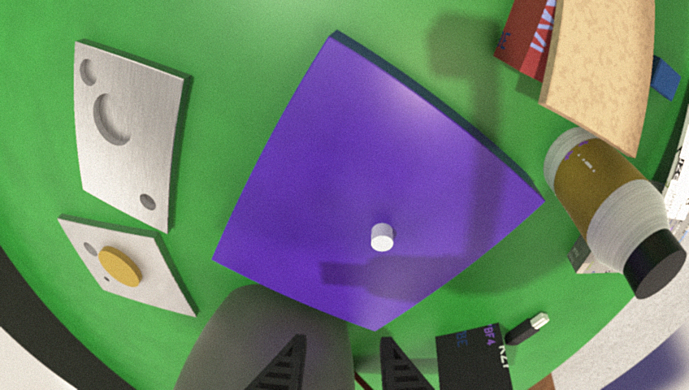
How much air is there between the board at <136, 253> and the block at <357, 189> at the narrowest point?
67 mm
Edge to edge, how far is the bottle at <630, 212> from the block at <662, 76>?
48 mm
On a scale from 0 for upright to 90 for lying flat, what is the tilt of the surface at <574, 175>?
0 degrees
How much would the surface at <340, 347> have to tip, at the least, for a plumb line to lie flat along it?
9 degrees
